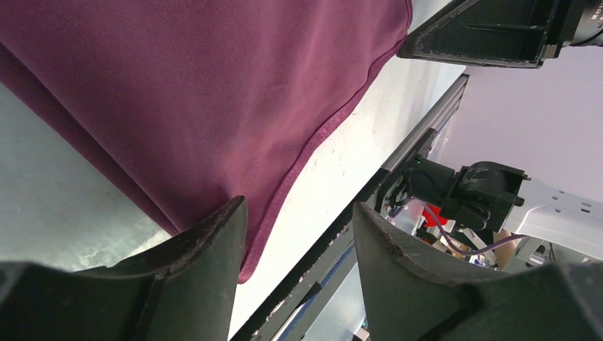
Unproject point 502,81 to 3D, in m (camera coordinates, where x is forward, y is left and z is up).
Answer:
(0.611, -0.402, 0.183)

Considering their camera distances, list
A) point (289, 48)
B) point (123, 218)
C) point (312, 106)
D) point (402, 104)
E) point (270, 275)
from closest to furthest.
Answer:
point (123, 218) → point (289, 48) → point (312, 106) → point (270, 275) → point (402, 104)

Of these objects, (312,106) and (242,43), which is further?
(312,106)

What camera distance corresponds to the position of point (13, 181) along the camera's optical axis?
0.278 feet

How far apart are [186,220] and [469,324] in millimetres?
120

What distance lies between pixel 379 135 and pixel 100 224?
0.899ft

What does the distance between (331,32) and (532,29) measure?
14.1 cm

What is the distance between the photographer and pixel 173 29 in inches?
3.87

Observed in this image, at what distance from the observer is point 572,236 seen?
1.147 ft

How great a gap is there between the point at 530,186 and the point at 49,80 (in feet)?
1.556

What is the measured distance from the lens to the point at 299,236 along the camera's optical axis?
259mm

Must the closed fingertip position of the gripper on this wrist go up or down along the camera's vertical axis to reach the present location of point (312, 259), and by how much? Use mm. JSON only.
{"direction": "down", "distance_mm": 71}

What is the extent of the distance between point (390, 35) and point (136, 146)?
203 millimetres

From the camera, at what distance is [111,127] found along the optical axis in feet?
0.319

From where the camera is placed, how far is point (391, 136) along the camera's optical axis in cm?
36.4

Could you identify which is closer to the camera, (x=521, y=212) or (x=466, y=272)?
(x=466, y=272)

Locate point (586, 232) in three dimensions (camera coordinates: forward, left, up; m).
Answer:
(0.341, -0.319, -0.068)

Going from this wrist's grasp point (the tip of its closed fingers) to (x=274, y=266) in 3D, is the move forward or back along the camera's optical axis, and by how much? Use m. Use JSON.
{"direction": "forward", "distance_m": 0.095}

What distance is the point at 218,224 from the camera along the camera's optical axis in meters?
0.108

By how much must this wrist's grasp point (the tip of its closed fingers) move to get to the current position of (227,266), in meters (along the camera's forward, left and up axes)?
(-0.041, 0.026, -0.016)

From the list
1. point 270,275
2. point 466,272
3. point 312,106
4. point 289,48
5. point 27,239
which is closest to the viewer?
point 466,272

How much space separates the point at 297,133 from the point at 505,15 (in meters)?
0.165

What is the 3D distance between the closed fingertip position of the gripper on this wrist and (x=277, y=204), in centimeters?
4.9

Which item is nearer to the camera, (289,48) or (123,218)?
(123,218)

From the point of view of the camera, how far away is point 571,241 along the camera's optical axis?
13.92 inches

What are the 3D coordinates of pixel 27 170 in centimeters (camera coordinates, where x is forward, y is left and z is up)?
(8.6, 7.9, 0.1)

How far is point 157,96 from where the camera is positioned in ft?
0.344
